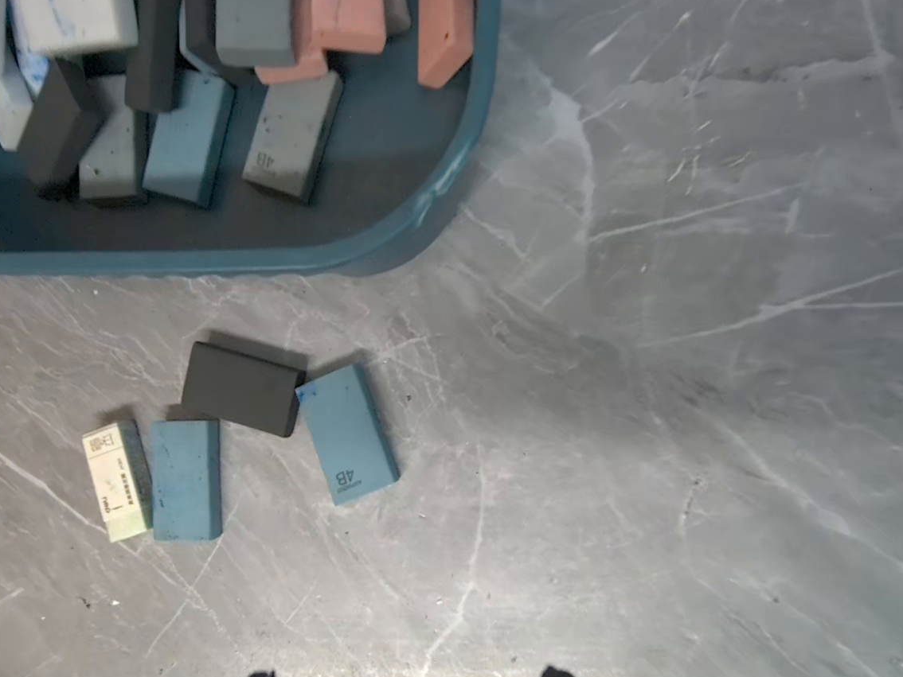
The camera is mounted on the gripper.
A gripper closing on the plain blue eraser at x=185, y=481 needs an opening of about 2.8 cm.
The estimated depth of the plain blue eraser at x=185, y=481 from the camera is 20.8 cm.
The Euclidean distance from the black eraser at x=239, y=390 to the cream wrapped eraser at x=115, y=481 measures 6.1 cm.
